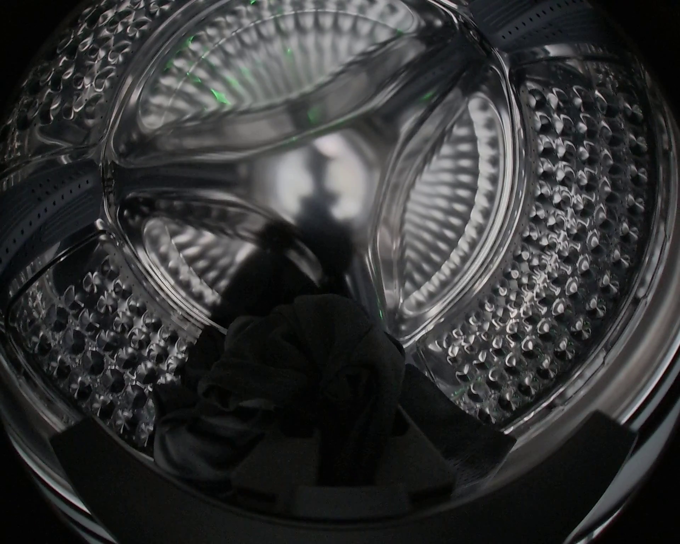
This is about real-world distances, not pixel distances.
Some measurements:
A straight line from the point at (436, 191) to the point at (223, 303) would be 28.7 cm long.
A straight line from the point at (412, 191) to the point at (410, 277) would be 10.9 cm long.
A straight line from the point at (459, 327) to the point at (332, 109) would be 28.8 cm long.
